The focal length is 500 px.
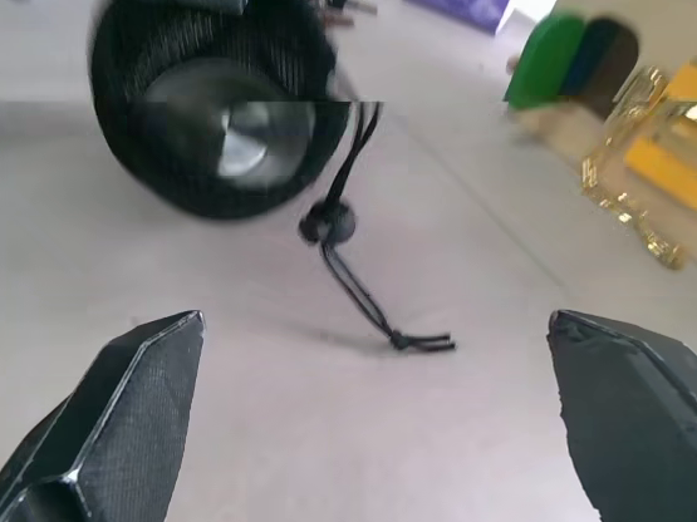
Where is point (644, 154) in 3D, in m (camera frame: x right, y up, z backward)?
(0.161, 0.057, -0.277)

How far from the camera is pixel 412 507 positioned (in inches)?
5.68

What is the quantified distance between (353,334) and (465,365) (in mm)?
44

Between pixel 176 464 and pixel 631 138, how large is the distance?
0.962ft

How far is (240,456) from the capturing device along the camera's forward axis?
0.140 meters

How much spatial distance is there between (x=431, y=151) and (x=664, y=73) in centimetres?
12.4

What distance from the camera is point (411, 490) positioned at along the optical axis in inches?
5.82

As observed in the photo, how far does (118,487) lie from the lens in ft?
0.202

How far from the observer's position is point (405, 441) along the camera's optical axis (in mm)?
159

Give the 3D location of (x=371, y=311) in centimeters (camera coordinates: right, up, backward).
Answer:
(0.8, -2.0, -18.8)

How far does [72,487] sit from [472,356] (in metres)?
0.157

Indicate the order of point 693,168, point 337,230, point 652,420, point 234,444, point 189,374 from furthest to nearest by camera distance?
point 693,168
point 337,230
point 234,444
point 189,374
point 652,420

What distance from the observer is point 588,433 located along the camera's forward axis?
85 millimetres

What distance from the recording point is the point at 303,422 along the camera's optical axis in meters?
0.153

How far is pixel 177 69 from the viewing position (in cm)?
16.5

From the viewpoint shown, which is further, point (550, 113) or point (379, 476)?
point (550, 113)

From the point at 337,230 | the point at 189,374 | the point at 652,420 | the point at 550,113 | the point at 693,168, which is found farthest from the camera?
the point at 550,113

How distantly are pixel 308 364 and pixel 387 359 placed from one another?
0.030 metres

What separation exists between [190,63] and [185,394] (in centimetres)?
12.2

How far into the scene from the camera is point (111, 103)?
0.515ft

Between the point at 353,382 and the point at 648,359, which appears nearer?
the point at 648,359

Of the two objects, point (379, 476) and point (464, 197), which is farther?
point (464, 197)

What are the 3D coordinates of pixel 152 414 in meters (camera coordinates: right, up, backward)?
(-0.030, -0.024, -0.073)
